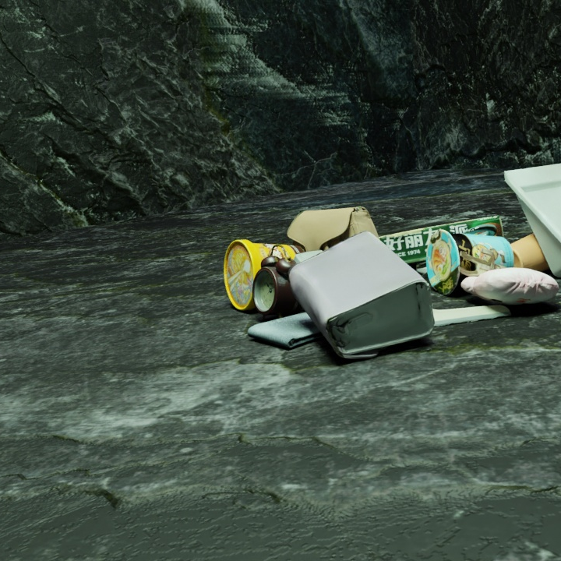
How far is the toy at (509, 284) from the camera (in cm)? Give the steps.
Edges: (460, 286), (559, 286)
Real size across the line of sight ≈ 14.6 cm
Size in the image = 559 - 460 = 99 px
Focal length ≈ 710 px
Distance from the camera = focal length · real size / size in the image = 710 · 14.6 / 99 = 104.7 cm
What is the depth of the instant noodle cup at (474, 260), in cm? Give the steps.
Edges: (425, 262), (514, 262)
Real size across the line of sight ≈ 14.9 cm
Size in the image = 514 - 425 = 89 px
Distance from the camera = focal length · real size / size in the image = 710 · 14.9 / 89 = 118.9 cm
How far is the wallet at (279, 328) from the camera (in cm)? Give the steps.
Edges: (248, 336), (311, 320)
Real size across the line of sight ≈ 9.4 cm
Size in the image = √((311 - 248)² + (336 - 320)²) = 65 px
Distance from the camera = focal length · real size / size in the image = 710 · 9.4 / 65 = 102.7 cm
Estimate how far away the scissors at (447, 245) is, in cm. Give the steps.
Edges: (422, 233), (494, 233)
Real size across the line of sight ≈ 13.2 cm
Size in the image = 494 - 422 = 72 px
Distance from the camera = focal length · real size / size in the image = 710 · 13.2 / 72 = 130.2 cm
